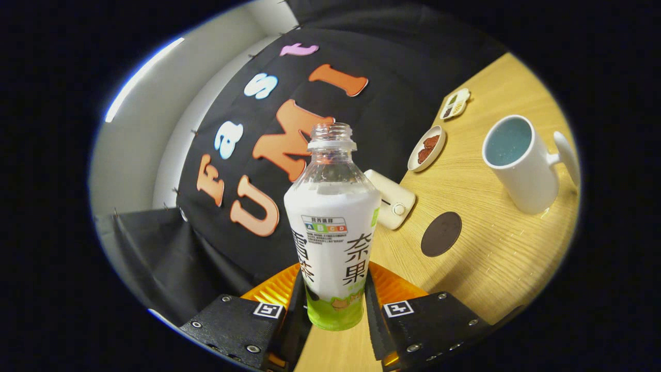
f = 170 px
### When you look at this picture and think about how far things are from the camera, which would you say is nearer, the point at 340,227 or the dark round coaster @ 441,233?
point at 340,227

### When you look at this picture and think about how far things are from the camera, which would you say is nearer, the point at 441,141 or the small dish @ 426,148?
point at 441,141

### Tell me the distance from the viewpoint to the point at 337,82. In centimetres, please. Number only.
64.3

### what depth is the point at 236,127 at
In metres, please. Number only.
0.747

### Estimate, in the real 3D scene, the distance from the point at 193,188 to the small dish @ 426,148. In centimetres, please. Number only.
133.8

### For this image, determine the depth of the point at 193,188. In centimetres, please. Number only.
85.9

